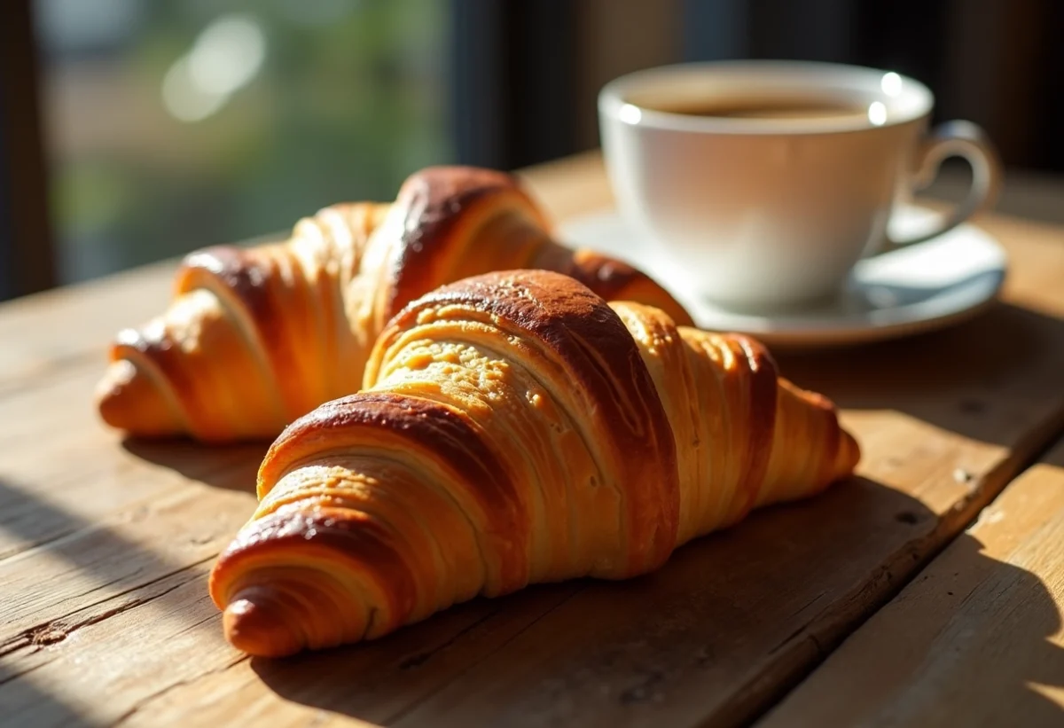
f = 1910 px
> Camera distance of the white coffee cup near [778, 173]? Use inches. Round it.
22 in
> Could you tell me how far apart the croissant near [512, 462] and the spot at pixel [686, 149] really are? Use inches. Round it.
7 in
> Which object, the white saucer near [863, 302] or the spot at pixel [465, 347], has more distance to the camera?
the white saucer near [863, 302]
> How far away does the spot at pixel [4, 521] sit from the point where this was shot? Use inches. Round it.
19 in
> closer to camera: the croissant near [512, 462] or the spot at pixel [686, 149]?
the croissant near [512, 462]
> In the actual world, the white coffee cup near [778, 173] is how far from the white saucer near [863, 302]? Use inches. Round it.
2 in
